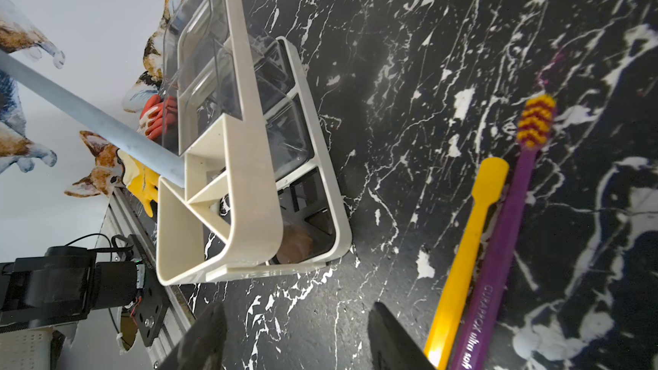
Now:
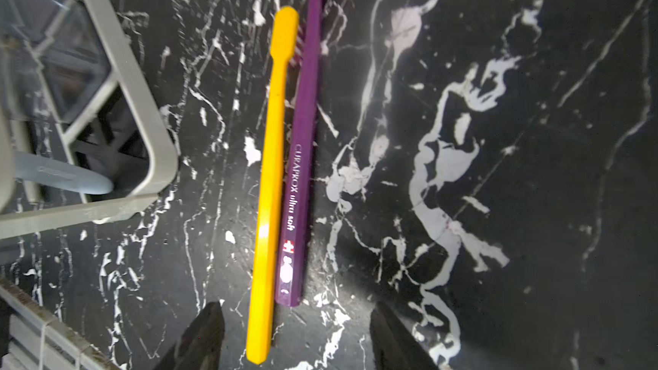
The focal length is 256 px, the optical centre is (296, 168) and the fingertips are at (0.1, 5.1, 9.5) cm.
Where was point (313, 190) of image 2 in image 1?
[494, 333]
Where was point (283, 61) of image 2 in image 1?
[486, 205]
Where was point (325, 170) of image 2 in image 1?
[514, 318]
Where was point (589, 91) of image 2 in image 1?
out of view
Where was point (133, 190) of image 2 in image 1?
[312, 259]
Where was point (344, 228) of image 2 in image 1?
out of view
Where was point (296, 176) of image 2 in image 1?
[482, 316]
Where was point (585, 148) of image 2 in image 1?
out of view
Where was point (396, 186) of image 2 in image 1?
out of view
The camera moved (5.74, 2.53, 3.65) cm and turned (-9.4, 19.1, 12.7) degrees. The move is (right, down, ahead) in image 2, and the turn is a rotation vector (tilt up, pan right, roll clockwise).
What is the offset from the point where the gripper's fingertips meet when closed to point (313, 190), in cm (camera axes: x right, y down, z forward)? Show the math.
Same point in image 1: (494, 333)
Lens distortion: small
Without the rotation = (494, 333) rotated by (9.4, -19.1, -12.7) degrees = (393, 229)
Disparity in x = 393 - 313 = 80 px
Pixels from centre = 393 - 296 = 97 px
Depth = (focal length * move right - pixels from centre * move ahead) / disparity = (256 * 5.74 - 97 * 3.65) / 80 = (1469.44 - 354.05) / 80 = 1115.39 / 80 = 13.9 cm
Right of the camera = (x - centre x) * depth / focal length = (313 - 296) * 13.9 / 256 = 0.9 cm
Down from the camera = (y - centre y) * depth / focal length = (190 - 168) * 13.9 / 256 = 1.2 cm
From the fingertips = (right, down, depth) - fingertips = (0.9, 1.2, 13.9) - (0.1, 5.1, 9.5) = (0.8, -3.9, 4.4) cm
Is that point where the fingertips would close? no
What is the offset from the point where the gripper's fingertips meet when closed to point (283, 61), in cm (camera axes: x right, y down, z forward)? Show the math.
Same point in image 1: (486, 205)
Lens distortion: small
Without the rotation = (486, 205) rotated by (9.4, -19.1, -12.7) degrees = (376, 133)
Disparity in x = 376 - 283 = 93 px
Pixels from centre = 376 - 296 = 80 px
Depth = (focal length * move right - pixels from centre * move ahead) / disparity = (256 * 5.74 - 80 * 3.65) / 93 = (1469.44 - 292) / 93 = 1177.44 / 93 = 12.7 cm
Right of the camera ≈ -0.6 cm
Down from the camera ≈ -5.0 cm
From the fingertips = (right, down, depth) - fingertips = (-0.6, -5.0, 12.7) - (0.1, 5.1, 9.5) = (-0.7, -10.1, 3.2) cm
Is that point where the fingertips would close? no
